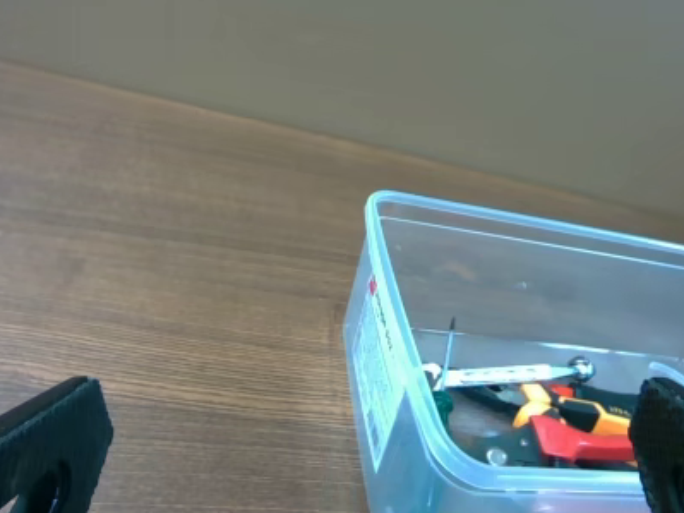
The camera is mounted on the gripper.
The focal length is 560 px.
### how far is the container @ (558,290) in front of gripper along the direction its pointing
0.248 metres

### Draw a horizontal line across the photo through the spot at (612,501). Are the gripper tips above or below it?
above

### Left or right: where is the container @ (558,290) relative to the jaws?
right

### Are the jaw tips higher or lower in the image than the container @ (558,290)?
lower

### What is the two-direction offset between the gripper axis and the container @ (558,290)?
right: 0.126 metres / down: 0.148 metres

